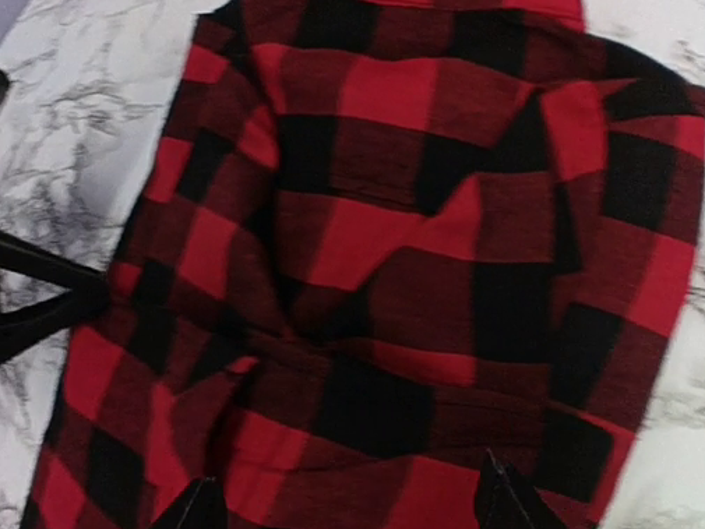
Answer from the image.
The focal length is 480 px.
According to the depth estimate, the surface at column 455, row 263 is 0.18 m from the camera.
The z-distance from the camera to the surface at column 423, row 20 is 0.22 m.
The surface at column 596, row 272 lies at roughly 0.17 m from the camera.
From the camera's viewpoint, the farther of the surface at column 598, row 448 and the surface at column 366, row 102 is the surface at column 366, row 102.
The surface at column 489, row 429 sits 0.15 m from the camera.
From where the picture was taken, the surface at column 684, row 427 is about 0.15 m away.
